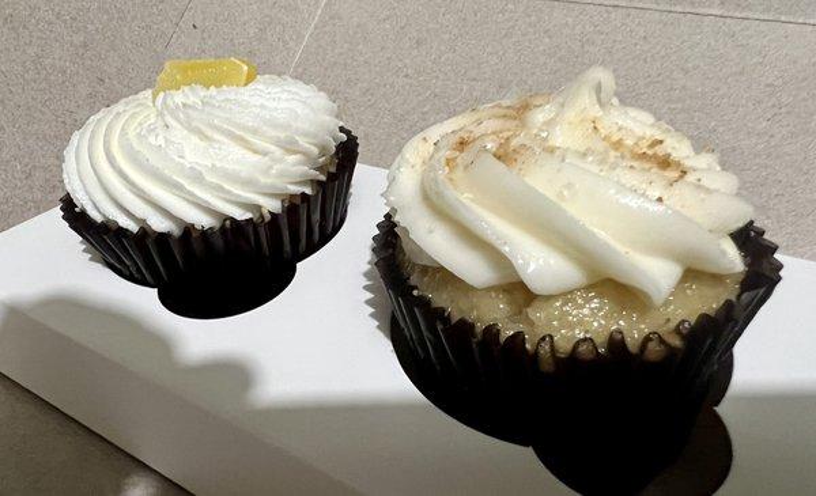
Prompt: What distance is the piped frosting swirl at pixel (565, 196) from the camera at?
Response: around 20.9 cm

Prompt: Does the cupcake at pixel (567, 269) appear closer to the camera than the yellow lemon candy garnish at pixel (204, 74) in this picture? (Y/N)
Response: Y

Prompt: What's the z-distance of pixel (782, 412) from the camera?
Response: around 22.0 cm

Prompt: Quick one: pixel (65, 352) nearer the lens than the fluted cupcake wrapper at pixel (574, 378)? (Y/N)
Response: N

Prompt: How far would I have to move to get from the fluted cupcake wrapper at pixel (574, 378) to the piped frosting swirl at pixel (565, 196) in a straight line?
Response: around 3.3 cm

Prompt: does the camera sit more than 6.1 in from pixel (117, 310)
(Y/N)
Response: Y

